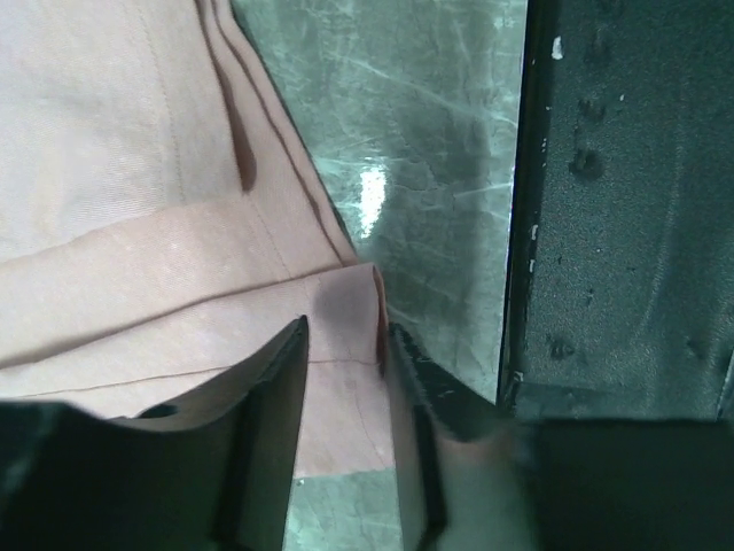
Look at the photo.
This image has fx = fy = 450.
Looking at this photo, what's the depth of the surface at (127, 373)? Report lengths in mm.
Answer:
198 mm
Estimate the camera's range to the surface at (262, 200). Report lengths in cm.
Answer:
16 cm
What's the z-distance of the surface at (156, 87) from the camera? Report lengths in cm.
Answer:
15 cm
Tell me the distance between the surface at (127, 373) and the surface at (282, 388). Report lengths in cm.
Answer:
12 cm
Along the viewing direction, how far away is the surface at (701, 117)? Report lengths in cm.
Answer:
12 cm
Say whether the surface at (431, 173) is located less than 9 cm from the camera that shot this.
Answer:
no
